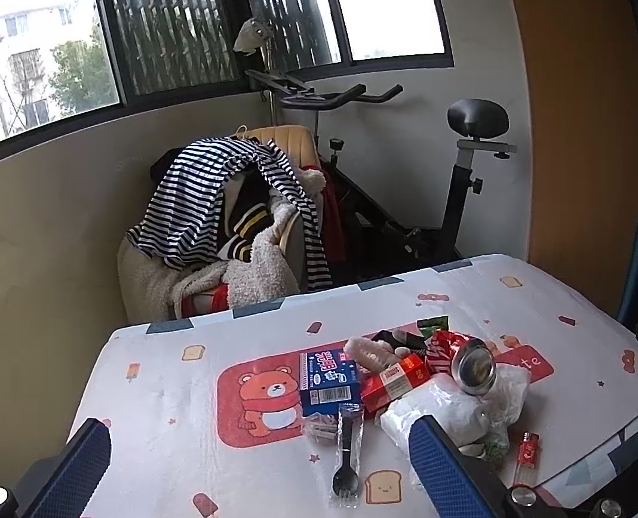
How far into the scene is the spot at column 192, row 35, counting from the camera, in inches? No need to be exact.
About 60 inches
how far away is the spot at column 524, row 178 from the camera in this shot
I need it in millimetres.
About 1225 millimetres
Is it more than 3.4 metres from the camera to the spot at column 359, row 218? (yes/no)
No
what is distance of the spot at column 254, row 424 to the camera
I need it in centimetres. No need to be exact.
About 45 centimetres
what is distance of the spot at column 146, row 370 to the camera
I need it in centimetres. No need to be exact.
About 58 centimetres
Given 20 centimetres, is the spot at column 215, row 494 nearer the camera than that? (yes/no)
No
